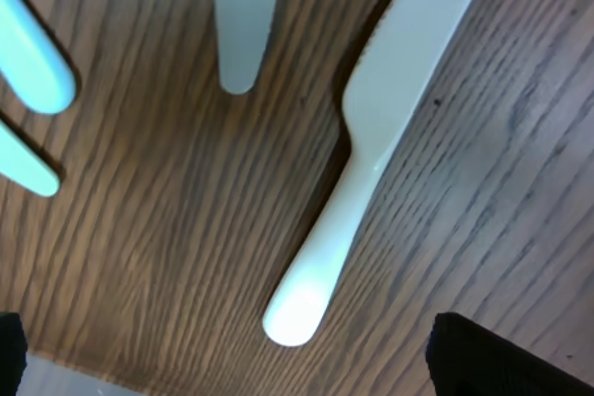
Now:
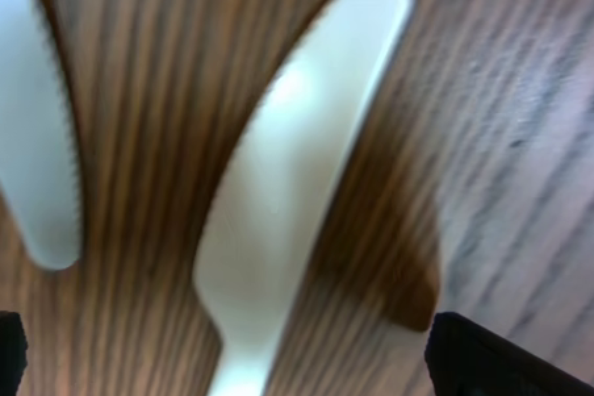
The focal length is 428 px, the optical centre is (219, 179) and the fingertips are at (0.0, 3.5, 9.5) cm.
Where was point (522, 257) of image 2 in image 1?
[564, 100]
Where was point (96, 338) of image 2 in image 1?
[246, 158]
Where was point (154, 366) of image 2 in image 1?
[285, 183]
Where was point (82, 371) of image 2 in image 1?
[227, 188]
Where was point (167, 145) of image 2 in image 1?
out of view
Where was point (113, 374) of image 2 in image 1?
[251, 189]
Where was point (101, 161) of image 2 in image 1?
[289, 9]
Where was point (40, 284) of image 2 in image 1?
[214, 110]
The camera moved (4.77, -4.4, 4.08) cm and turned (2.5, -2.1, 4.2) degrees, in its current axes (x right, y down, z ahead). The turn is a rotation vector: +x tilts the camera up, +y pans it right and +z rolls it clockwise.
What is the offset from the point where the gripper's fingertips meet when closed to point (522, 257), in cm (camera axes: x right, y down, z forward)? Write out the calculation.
In image 1: (564, 100)
Lens distortion: small
Without the rotation = (564, 100) rotated by (-2.5, 2.1, -4.2) degrees = (581, 91)
Shift in y = 91 − 257 = -166 px
Pixels from centre = 91 − 179 = -88 px
Depth = (focal length × move down − pixels from centre × move ahead) ÷ shift = (428 × (-4.4) − (-88) × 4.08) ÷ (-166) = (-1883.2 − (-359.04)) ÷ (-166) = -1524.16 ÷ (-166) = 9.2 cm
Right of the camera = (x − centre x) × depth ÷ focal length = (522 − 219) × 9.2 ÷ 428 = 6.5 cm
Down from the camera = (y − centre y) × depth ÷ focal length = (257 − 179) × 9.2 ÷ 428 = 1.7 cm
Offset = (right, down, depth) − fingertips = (6.5, 1.7, 9.2) − (0.0, 3.5, 9.5) = (6.5, -1.8, -0.3) cm
Between the fingers? no
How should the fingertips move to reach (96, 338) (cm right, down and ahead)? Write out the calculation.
In image 1: (246, 158)
Lens distortion: small
Without the rotation = (246, 158) rotated by (-2.5, 2.1, -4.2) degrees = (261, 174)
Shift in x = 261 − 96 = 165 px
Pixels from centre = 261 − 219 = 42 px
Depth = (focal length × move right − pixels from centre × move ahead) ÷ shift = (428 × 4.77 − 42 × 4.08) ÷ 165 = (2041.56 − 171.36) ÷ 165 = 1870.2 ÷ 165 = 11.3 cm
Right of the camera = (x − centre x) × depth ÷ focal length = (96 − 219) × 11.3 ÷ 428 = -3.2 cm
Down from the camera = (y − centre y) × depth ÷ focal length = (338 − 179) × 11.3 ÷ 428 = 4.2 cm
Offset = (right, down, depth) − fingertips = (-3.2, 4.2, 11.3) − (0.0, 3.5, 9.5) = (-3.2, 0.7, 1.8) cm
Between the fingers? maybe
